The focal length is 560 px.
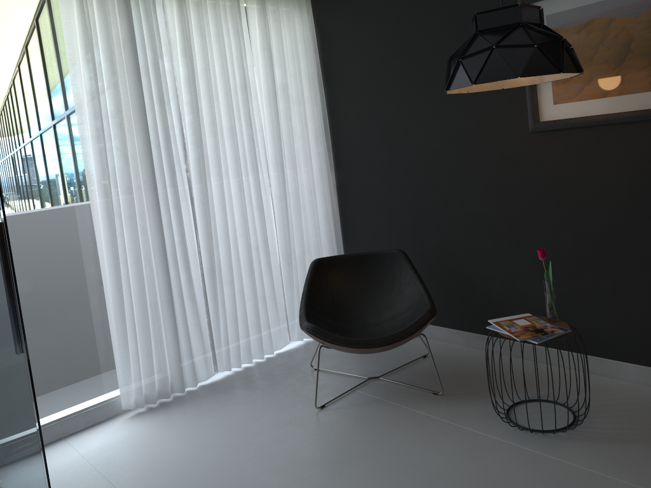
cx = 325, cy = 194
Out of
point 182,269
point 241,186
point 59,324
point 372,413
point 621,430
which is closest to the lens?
point 621,430

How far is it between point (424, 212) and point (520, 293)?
0.80 meters

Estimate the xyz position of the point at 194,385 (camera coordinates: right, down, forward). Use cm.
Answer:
(-81, 118, 346)

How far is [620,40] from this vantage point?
2.69 metres

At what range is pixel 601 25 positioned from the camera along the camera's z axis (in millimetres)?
2743

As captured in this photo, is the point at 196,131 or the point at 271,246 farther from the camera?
the point at 271,246

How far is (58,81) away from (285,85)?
1478mm

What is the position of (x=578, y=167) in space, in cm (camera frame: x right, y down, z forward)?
(132, -14, 294)

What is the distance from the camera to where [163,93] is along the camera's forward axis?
3.32 m

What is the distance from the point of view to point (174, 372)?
11.2 feet

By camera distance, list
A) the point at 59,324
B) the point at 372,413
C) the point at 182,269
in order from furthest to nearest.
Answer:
the point at 182,269 → the point at 59,324 → the point at 372,413

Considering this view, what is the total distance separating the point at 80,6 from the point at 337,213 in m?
2.24

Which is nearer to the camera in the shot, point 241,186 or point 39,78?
point 39,78

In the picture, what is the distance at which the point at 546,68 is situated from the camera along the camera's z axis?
2249mm

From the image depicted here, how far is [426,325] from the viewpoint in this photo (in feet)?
9.71

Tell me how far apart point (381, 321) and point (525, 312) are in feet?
2.75

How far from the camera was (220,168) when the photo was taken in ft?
11.8

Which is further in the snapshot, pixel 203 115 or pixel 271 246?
pixel 271 246

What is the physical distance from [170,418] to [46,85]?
195 cm

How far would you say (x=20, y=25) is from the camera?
2.97 metres

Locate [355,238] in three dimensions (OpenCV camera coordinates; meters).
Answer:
(0.22, 0.34, 4.25)

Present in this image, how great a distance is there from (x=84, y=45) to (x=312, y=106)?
5.42 feet

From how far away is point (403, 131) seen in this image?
12.3 ft
